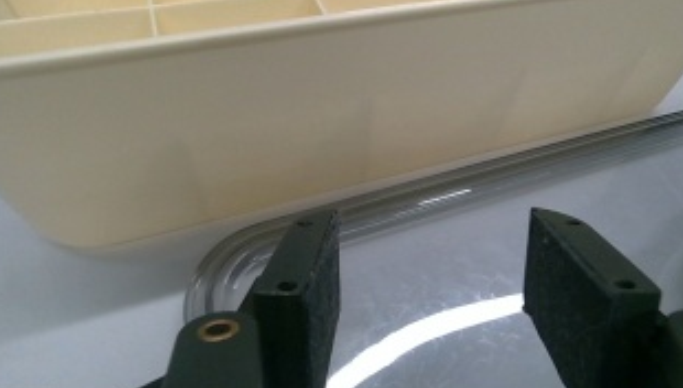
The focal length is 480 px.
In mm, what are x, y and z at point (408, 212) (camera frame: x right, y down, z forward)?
(26, 7, 182)

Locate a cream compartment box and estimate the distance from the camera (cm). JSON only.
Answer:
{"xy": [360, 100], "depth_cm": 14.8}

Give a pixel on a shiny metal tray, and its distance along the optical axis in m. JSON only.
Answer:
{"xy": [580, 155], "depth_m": 0.204}

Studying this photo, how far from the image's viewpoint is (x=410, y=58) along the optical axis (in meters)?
0.142

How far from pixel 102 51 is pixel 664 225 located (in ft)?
0.656

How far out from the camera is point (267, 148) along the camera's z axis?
0.499 feet

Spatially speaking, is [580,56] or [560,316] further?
[580,56]

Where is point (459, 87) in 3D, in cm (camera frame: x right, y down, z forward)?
(4.0, -3.6, 15.9)

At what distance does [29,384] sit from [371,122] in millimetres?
126

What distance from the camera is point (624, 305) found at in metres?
0.065

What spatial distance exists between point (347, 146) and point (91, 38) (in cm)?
9.5

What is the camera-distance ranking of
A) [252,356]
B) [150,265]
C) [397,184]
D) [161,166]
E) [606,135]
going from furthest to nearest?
[606,135] → [397,184] → [150,265] → [161,166] → [252,356]

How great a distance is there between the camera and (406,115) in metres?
0.161

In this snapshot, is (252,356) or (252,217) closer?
(252,356)

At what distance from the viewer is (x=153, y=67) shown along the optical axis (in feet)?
0.386

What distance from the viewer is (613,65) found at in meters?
0.180

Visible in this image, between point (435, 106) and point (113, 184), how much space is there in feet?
0.337

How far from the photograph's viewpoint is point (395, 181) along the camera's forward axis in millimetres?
188

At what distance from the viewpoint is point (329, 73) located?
0.136 metres
